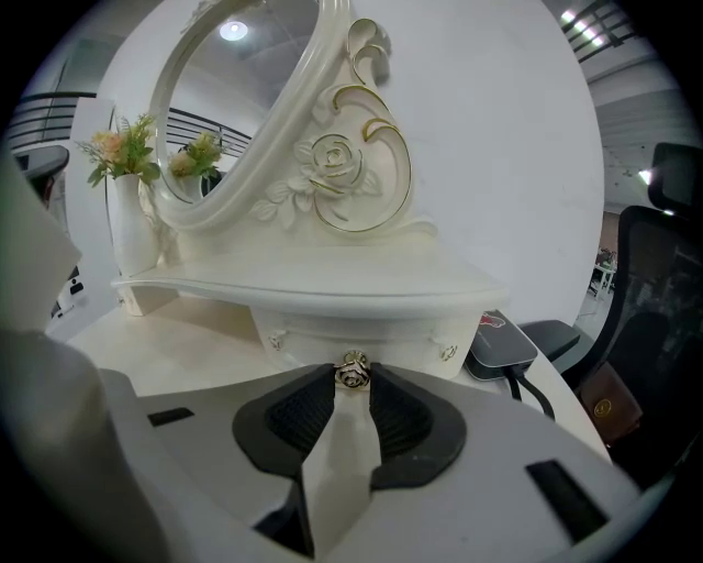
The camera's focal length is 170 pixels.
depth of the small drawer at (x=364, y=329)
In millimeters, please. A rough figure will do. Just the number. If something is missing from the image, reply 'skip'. 105
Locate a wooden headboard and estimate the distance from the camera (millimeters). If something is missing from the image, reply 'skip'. skip
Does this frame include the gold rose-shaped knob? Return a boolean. true
